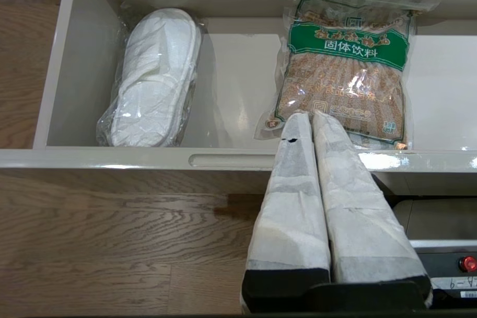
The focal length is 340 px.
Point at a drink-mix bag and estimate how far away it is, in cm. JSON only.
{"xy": [345, 79], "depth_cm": 51.2}
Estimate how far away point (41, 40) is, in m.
1.031
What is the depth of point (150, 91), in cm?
46.9
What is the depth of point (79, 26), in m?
0.446
